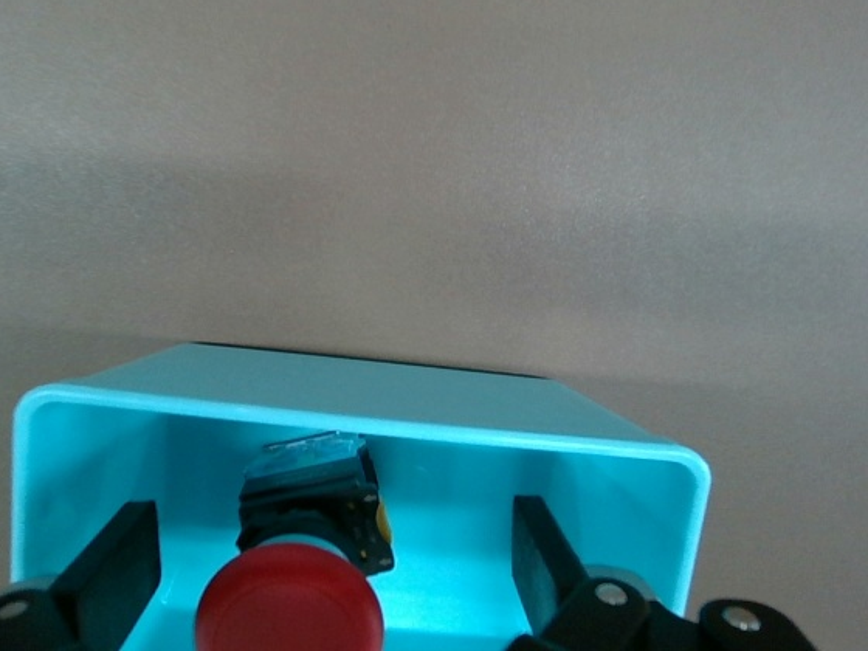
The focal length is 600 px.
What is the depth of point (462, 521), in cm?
19.9
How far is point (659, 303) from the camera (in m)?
0.19
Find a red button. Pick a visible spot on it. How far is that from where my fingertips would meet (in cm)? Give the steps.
Where the fingertips would meet: at (339, 512), depth ≈ 16.4 cm
Red button: at (293, 589), depth ≈ 11.4 cm
Forward = object depth - fingertip depth = 11.4 - 16.4 = -5.0 cm
Right of the fingertips ≈ -0.5 cm
Down from the fingertips ≈ -0.4 cm
Distance = √(forward² + right² + down²) = √((-5.0)² + (-0.5)² + (-0.4)²) = 5.0 cm
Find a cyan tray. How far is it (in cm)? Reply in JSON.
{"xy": [79, 419], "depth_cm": 13.7}
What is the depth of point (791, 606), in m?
0.20
